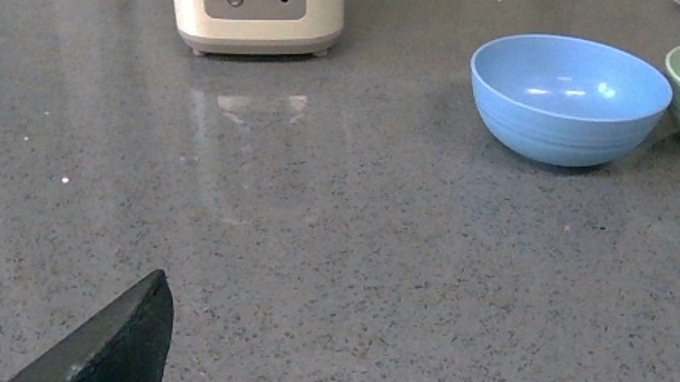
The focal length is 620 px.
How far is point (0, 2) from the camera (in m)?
0.672
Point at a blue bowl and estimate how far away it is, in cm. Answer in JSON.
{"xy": [566, 100], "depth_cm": 47.4}
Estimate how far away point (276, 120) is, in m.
0.465
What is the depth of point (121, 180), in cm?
39.1
